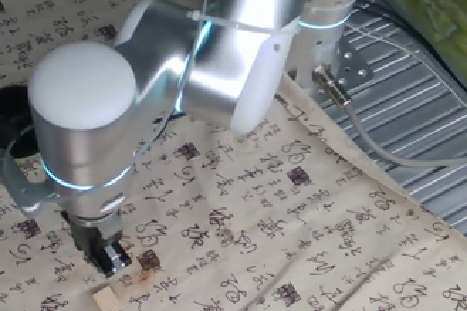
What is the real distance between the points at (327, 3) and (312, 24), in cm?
5.2
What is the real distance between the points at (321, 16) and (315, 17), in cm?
0.9
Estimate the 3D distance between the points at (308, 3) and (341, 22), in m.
0.079
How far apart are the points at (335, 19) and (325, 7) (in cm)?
3.9
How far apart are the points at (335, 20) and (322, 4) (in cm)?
5.0
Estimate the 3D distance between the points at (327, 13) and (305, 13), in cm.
3.3
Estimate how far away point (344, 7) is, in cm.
104.9
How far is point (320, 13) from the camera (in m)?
1.051
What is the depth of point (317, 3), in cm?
103.4
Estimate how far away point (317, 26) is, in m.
1.076
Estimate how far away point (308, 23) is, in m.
1.075
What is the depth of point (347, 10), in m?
1.063
